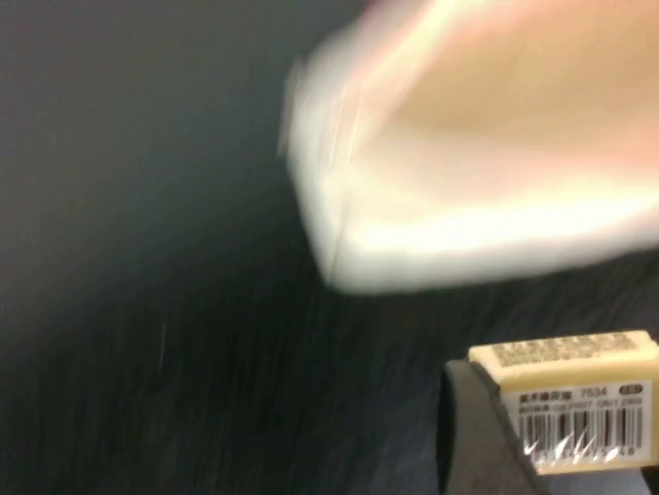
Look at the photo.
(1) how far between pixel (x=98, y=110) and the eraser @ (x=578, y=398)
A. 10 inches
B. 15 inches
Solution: A
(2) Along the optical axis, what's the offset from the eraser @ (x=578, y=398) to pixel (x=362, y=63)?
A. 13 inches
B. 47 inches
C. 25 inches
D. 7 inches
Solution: D
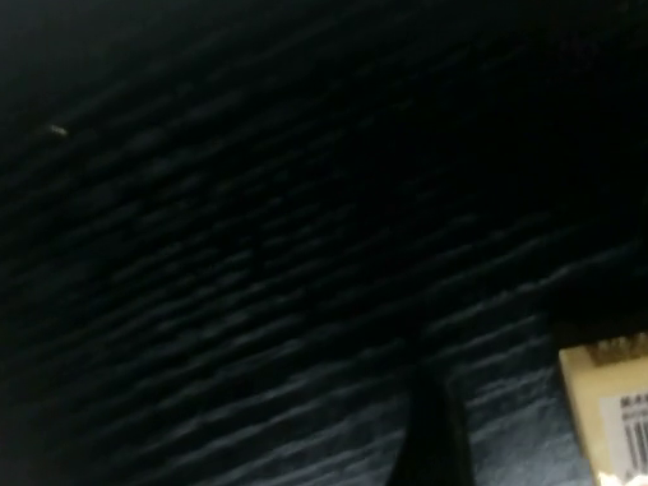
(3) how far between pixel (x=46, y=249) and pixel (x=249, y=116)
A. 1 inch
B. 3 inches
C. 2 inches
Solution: C
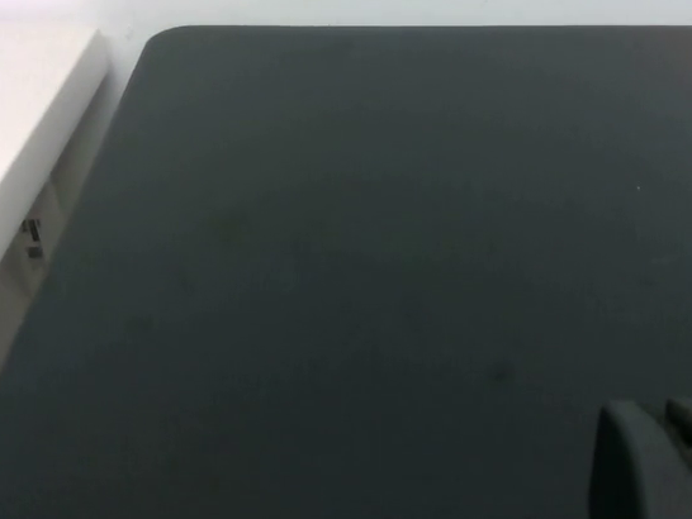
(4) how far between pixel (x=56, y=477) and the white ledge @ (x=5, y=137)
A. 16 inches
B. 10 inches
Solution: B
